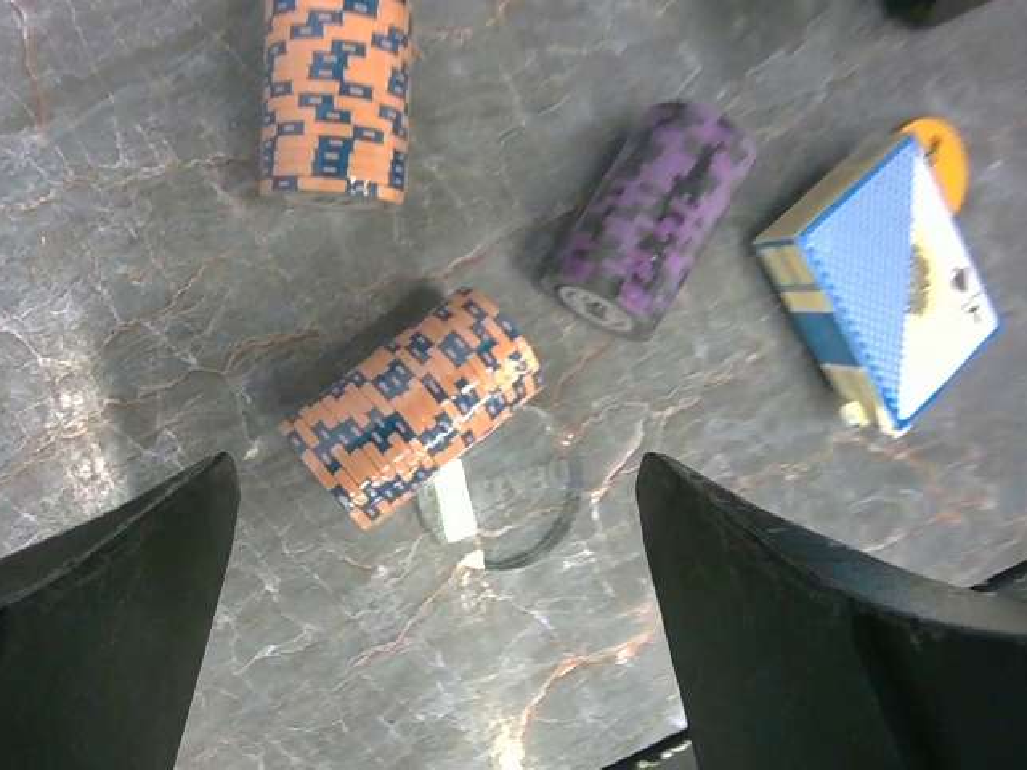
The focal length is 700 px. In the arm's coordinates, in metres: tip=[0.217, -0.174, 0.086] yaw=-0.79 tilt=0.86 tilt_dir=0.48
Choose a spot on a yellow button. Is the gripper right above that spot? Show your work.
Yellow button: pixel (952, 153)
Going straight down, the gripper lands at: (393, 448)
Gap right in the image ~ 0.252 m
Gap up in the image ~ 0.105 m
Image right, in the arm's axes = (cos(yaw), sin(yaw)) = (cos(-0.79), sin(-0.79)) = (0.704, -0.710)
Image up, in the arm's axes = (-sin(yaw), cos(yaw)) = (0.710, 0.704)
Move = gap right * image right + gap up * image up = 0.252 * (0.704, -0.710) + 0.105 * (0.710, 0.704) = (0.252, -0.105) m
New position = tip + move = (0.217, -0.174) + (0.252, -0.105) = (0.469, -0.279) m
Length of the move = sqrt(0.252**2 + (-0.105)**2) = 0.273 m
Lined up (within 0.02 m)? 0.273 >= 0.02, so no
